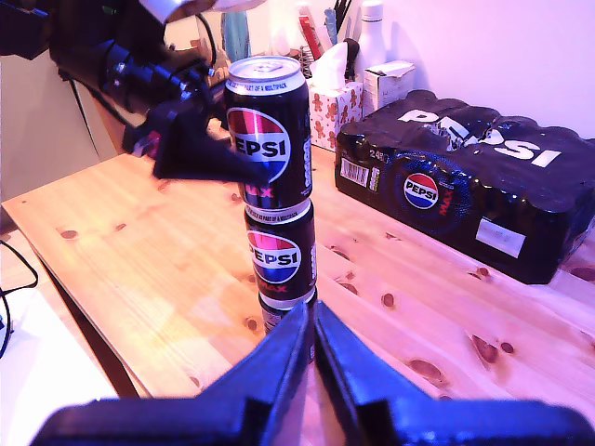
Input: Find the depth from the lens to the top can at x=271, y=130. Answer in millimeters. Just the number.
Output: 300
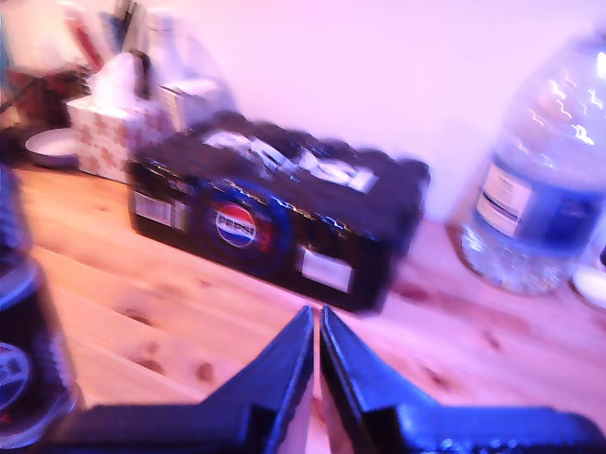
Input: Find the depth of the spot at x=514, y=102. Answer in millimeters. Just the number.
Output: 571
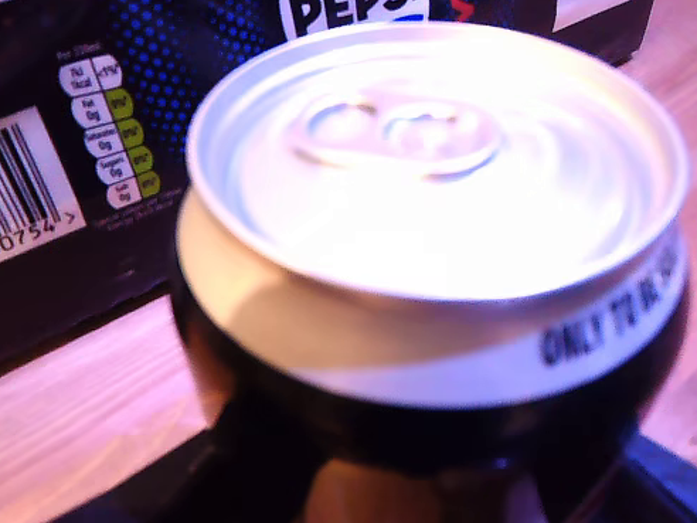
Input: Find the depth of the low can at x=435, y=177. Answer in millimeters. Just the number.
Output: 65
